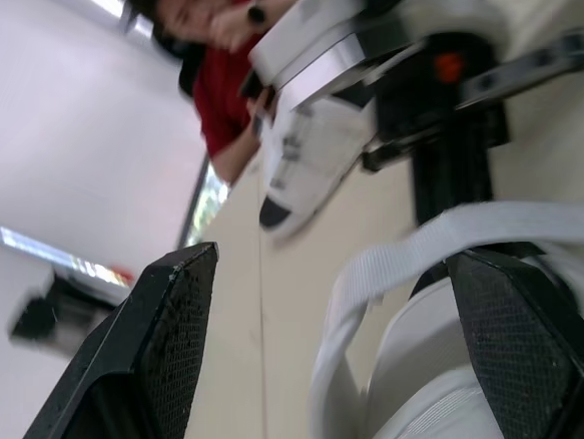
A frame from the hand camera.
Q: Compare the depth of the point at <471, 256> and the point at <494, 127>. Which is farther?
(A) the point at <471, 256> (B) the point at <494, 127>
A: (B)
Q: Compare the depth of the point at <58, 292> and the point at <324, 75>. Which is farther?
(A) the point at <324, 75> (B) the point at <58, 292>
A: (B)
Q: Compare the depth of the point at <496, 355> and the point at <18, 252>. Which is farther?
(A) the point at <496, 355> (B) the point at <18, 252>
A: (B)
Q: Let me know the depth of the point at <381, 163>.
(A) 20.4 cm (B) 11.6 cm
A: (A)
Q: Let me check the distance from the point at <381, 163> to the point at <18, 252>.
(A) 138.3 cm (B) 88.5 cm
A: (B)
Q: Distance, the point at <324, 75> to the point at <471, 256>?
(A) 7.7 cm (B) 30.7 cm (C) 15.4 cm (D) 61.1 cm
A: (A)
